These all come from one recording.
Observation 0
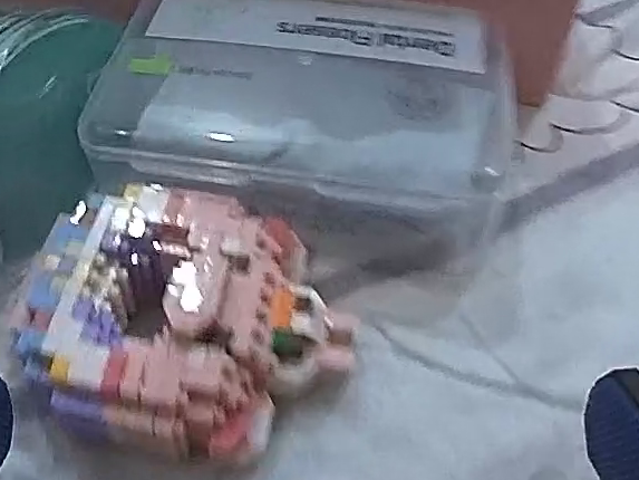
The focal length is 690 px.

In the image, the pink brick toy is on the left.
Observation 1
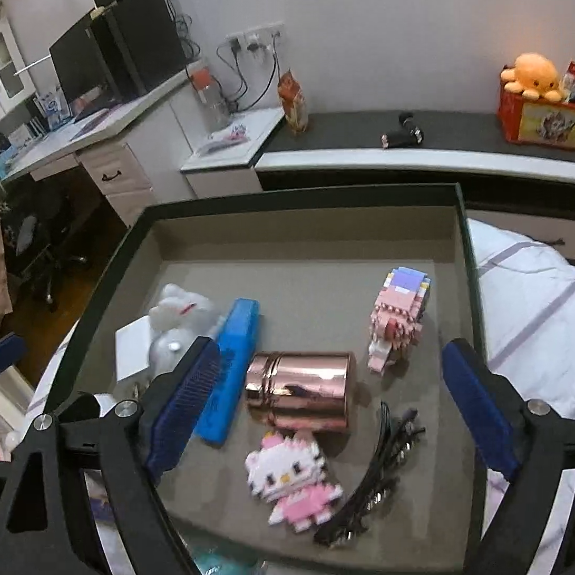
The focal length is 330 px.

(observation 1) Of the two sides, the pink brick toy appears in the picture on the right.
